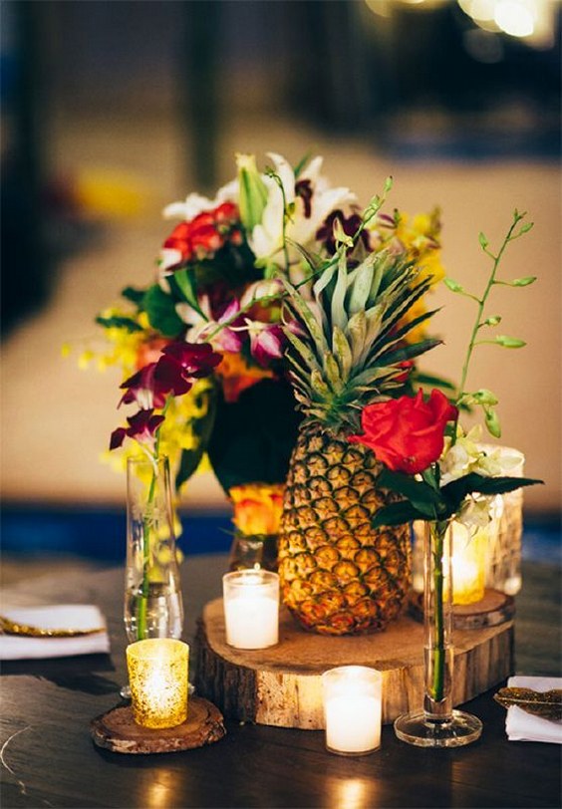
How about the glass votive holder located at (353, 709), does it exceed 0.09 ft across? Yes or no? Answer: Yes.
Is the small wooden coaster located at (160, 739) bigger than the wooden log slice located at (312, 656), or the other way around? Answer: The wooden log slice.
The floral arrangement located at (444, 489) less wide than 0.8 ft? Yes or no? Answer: Yes.
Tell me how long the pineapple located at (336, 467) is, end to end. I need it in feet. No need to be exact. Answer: 1 ft.
